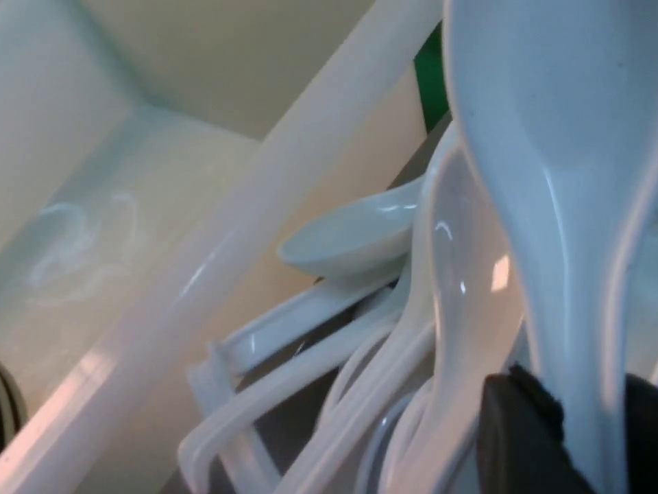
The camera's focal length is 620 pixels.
Quick one: depth of pixel [105, 470]?

0.221 m.

Give me the range from the camera to pixel [539, 464].

0.082 m.

how far pixel [161, 315] from pixel [33, 471]

0.057 m.

Estimate the distance between the camera and pixel [491, 442].

0.090 m.

Pixel [33, 471] is how far from the camera?

0.182 m.

